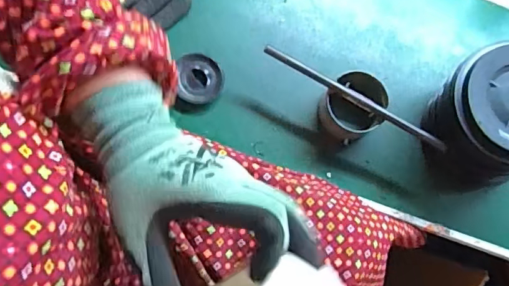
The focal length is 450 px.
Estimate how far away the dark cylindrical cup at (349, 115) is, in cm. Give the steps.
Edge pixels: (378, 79), (329, 135)
True size: about 9.2 cm
Apparent size = sqrt((378 - 329)^2 + (135 - 79)^2) = 74 px
Distance from the camera = focal length * true size / apparent size = 450 * 9.2 / 74 = 55.9 cm
